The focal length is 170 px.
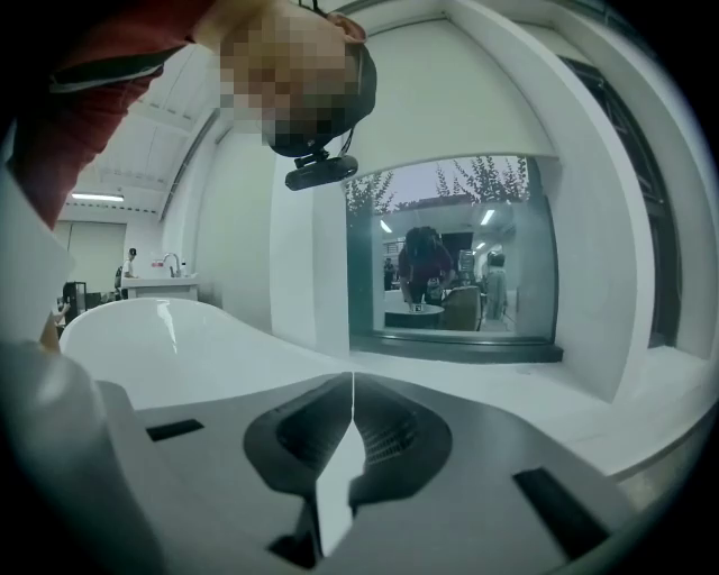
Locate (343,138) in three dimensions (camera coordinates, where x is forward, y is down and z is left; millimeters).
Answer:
(568, -642, 58)

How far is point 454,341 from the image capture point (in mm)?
610

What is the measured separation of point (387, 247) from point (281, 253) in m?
0.529

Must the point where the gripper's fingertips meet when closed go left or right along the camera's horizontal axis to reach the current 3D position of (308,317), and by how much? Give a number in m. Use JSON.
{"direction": "left", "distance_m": 0.134}

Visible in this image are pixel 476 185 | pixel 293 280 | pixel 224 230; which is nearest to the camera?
pixel 293 280

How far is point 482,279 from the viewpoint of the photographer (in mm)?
662

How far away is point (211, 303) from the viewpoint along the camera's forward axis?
1111 millimetres

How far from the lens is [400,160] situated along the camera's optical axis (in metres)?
0.478

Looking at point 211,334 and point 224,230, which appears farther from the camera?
point 224,230

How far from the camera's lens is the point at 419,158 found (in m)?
0.450

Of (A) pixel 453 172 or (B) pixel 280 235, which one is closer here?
(B) pixel 280 235

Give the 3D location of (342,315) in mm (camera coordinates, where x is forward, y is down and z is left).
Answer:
(602, 86, 54)

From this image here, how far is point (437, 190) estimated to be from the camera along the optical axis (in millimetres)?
656

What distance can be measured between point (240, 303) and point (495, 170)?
146.5 cm

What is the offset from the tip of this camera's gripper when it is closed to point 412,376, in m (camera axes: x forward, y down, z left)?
(0.372, 0.213, -0.180)

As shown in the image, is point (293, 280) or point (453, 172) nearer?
point (293, 280)

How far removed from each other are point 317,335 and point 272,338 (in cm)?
16.3

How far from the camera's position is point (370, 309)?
34.36 inches

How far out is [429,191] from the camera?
677 mm

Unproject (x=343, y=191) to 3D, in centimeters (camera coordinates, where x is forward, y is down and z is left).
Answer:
(60.3, -39.0, 5.4)

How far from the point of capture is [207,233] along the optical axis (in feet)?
3.769

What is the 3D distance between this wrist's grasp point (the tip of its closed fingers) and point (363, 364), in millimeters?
522

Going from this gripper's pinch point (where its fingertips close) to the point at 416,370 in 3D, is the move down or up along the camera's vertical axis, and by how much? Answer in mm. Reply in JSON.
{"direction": "down", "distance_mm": 209}

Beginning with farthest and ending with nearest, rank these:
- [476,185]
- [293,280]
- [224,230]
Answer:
[224,230]
[476,185]
[293,280]

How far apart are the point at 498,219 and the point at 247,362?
46.44 inches

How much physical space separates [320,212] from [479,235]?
68.0cm

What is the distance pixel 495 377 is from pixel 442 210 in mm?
708
